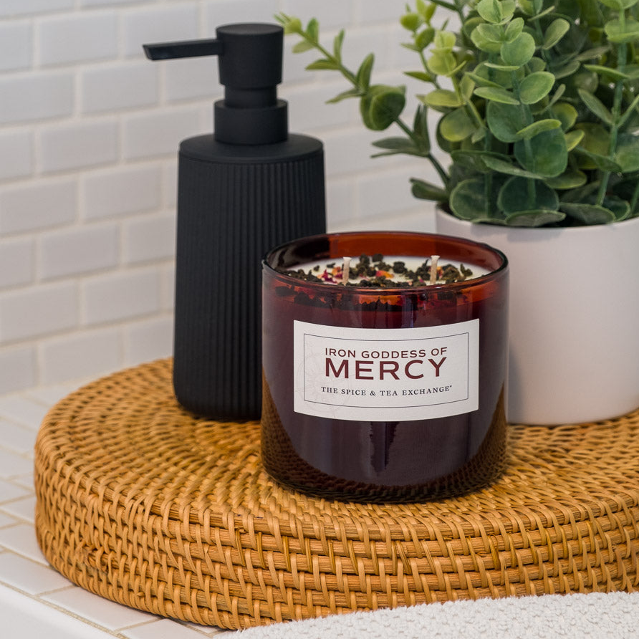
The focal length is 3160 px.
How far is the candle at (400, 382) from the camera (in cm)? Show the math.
Edge pixels: (384, 231), (384, 501)
Physical size ≈ 11.3 cm
Apparent size = 501 - 231 = 270 px
Distance = focal length × physical size / apparent size = 3160 × 11.3 / 270 = 132.3 cm
